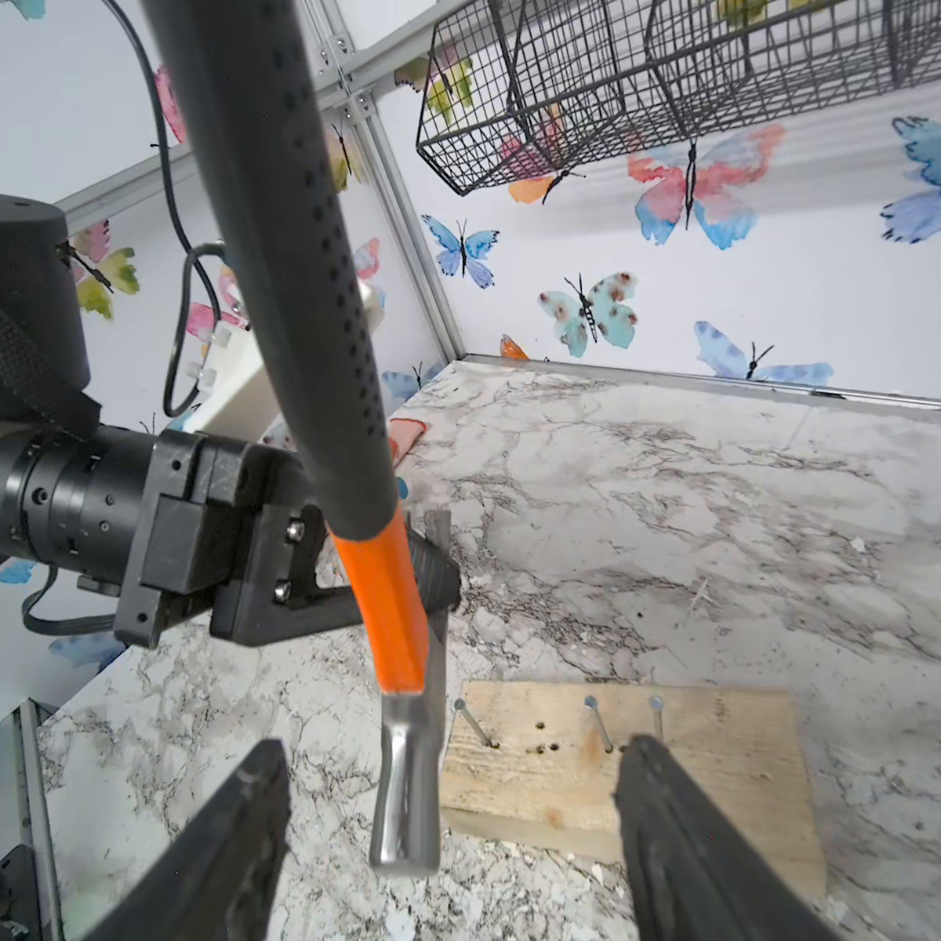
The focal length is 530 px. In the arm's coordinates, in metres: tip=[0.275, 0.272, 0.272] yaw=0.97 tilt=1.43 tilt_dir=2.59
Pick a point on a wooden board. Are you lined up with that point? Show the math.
Wooden board: pixel (517, 795)
Where the gripper would land if lowered straight down: below the image
Gap right in the image ≈ -0.039 m
Gap up in the image ≈ 0.099 m
Image right, in the arm's axes = (cos(yaw), sin(yaw)) = (cos(0.97), sin(0.97)) = (0.565, 0.825)
Image up, in the arm's axes = (-sin(yaw), cos(yaw)) = (-0.825, 0.565)
Move = gap right × image right + gap up × image up = -0.039 × (0.565, 0.825) + 0.099 × (-0.825, 0.565) = (-0.104, 0.024) m
Goal = tip + move = (0.275, 0.272) + (-0.104, 0.024) = (0.171, 0.296) m
Length of the move = √((-0.104)² + 0.024²) = 0.107 m
Lined up (within 0.02 m)? 0.107 ≥ 0.02, so no
